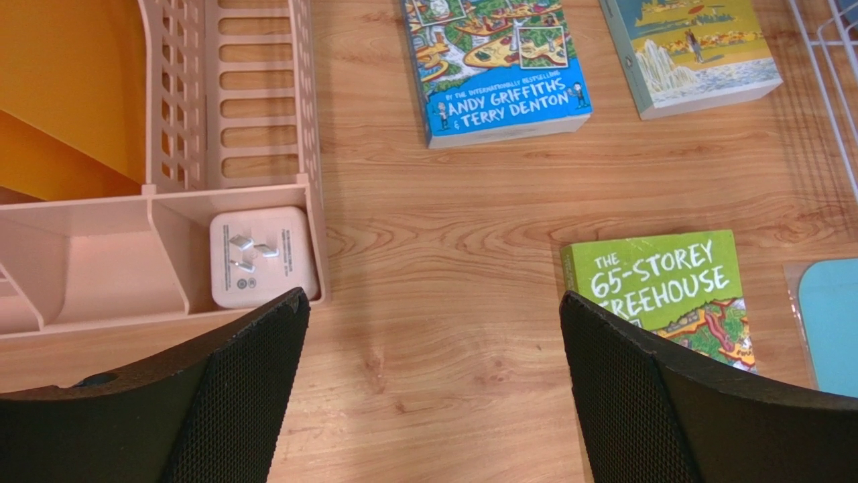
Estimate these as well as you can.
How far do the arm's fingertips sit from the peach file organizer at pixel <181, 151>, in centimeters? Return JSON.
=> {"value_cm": 22.3}
